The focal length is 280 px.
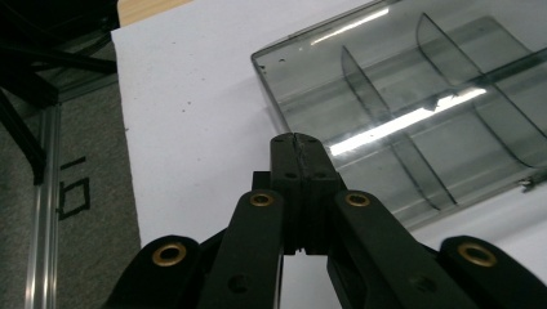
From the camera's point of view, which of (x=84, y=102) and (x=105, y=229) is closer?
(x=105, y=229)

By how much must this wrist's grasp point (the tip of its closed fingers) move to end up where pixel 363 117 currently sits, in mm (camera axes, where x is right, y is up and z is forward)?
(52, 27, 81)

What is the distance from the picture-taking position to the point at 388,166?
6.94 inches

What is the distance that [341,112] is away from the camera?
198mm

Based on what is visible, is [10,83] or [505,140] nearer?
[505,140]

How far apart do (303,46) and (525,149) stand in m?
0.15

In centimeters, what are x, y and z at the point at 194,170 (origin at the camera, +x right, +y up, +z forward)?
(-5.6, -1.1, 19.6)

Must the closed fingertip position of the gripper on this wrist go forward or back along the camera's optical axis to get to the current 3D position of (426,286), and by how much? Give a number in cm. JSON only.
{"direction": "back", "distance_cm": 6.1}

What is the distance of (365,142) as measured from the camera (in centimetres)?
18.5

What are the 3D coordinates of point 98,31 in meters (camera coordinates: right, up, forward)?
(-0.716, 0.505, 1.135)

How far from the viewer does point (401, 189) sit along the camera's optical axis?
6.67 inches

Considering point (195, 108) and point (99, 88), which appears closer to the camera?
point (195, 108)

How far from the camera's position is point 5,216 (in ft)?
3.11

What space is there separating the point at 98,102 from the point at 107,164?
289 millimetres

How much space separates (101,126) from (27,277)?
0.53 m

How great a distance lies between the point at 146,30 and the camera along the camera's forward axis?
10.39 inches

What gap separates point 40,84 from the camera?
1070mm

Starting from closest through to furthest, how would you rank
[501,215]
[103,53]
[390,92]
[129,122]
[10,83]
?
[501,215]
[390,92]
[129,122]
[10,83]
[103,53]

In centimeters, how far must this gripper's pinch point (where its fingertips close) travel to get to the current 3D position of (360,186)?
7.9

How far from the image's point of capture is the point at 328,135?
0.629ft

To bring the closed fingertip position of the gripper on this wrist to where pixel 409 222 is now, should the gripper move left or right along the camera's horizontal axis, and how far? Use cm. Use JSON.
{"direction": "right", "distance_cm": 6.9}

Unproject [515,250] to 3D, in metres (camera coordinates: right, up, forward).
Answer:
(0.128, -0.051, 0.147)

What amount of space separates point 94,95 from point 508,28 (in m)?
1.27

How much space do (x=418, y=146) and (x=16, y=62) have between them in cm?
131.7

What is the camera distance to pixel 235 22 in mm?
251

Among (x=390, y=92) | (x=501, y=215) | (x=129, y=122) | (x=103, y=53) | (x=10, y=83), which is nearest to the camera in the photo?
(x=501, y=215)

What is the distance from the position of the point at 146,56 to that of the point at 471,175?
26.7 centimetres
